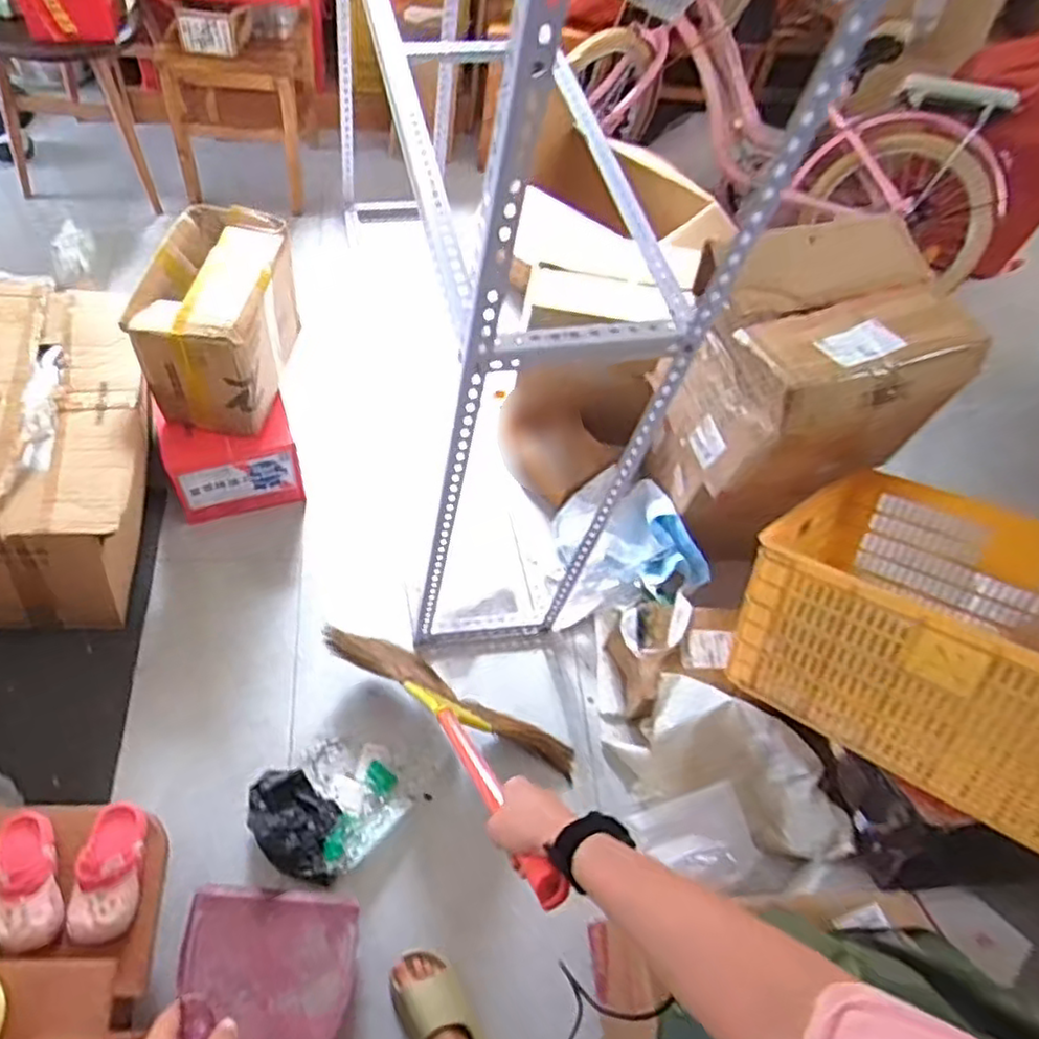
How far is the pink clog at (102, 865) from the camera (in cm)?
113.9
